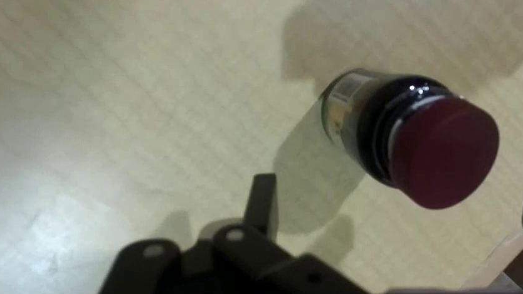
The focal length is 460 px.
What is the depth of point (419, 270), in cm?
27.6
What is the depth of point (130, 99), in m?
0.220
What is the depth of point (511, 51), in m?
0.257
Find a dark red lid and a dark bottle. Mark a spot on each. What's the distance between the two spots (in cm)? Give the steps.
Dark red lid: at (447, 138), depth ~ 15.5 cm
Dark bottle: at (411, 130), depth ~ 15.7 cm
Gap in the image plane ~ 1.2 cm
Depth gap = 15.7 - 15.5 = 0.2 cm
Distance = sqrt(gap in the image plane**2 + depth gap**2) = sqrt(1.2**2 + 0.2**2) = 1.2 cm
